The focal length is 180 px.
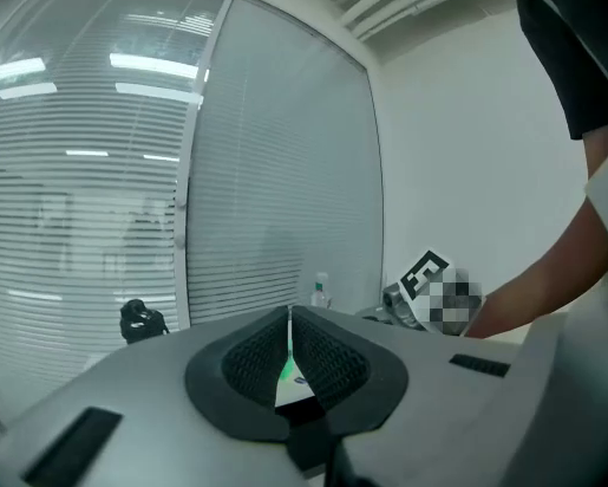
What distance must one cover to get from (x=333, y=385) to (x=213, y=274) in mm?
501

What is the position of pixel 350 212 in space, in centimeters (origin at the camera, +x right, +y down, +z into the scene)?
(23.7, -15.8, 89.4)

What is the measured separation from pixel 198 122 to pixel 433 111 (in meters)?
1.27

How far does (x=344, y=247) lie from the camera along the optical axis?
0.87 meters

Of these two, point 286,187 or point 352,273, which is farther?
point 352,273

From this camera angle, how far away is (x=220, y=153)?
1.578 ft

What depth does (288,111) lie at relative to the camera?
0.64 m

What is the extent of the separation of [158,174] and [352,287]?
947 millimetres

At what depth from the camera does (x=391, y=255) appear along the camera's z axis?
105.3cm

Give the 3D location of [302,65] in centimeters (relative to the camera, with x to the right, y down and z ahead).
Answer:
(1.3, -92.6, 67.4)

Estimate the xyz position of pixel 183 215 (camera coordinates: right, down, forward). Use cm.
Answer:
(-33.0, -7.1, 42.3)

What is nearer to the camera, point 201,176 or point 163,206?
point 163,206

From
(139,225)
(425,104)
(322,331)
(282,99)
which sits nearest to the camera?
(322,331)

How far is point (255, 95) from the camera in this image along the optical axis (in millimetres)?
538

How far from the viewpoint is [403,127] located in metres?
0.93

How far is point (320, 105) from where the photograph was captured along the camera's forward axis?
754 mm

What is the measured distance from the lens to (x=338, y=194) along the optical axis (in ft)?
2.73

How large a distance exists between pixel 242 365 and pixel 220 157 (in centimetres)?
57.4

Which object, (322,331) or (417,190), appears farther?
(417,190)

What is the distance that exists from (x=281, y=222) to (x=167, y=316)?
0.47 meters

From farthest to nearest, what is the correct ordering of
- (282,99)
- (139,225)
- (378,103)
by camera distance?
1. (378,103)
2. (282,99)
3. (139,225)

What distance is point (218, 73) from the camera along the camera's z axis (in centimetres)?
43.9

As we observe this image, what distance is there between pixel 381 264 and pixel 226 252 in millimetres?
965
